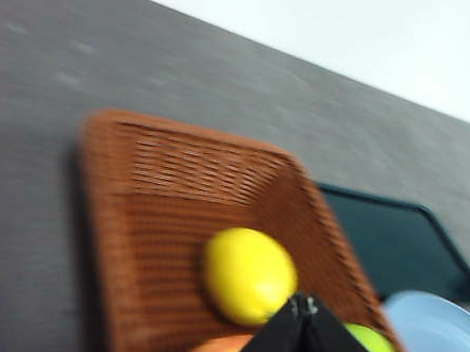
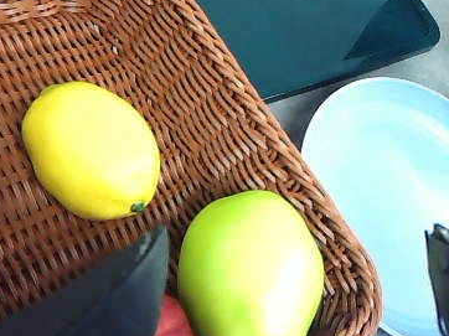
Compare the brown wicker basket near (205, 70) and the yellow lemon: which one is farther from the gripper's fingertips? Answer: The brown wicker basket.
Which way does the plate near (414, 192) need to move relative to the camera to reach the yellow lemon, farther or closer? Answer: Closer.
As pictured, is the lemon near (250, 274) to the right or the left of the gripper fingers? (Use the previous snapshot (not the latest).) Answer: Left.
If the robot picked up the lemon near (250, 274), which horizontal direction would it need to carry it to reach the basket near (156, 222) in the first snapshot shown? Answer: Left.
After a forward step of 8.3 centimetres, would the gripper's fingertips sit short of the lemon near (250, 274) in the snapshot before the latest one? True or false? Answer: True.
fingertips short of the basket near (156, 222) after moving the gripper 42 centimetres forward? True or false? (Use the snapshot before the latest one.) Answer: False.
